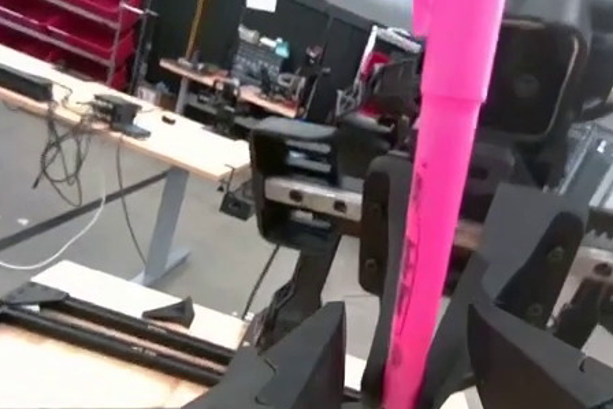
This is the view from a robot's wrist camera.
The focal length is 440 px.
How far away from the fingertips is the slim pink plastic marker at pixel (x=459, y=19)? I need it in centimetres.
About 6.8 centimetres.
